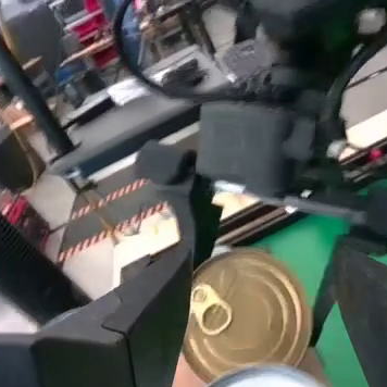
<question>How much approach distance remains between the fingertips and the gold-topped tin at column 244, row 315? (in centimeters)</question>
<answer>Estimated 8.2 cm.</answer>
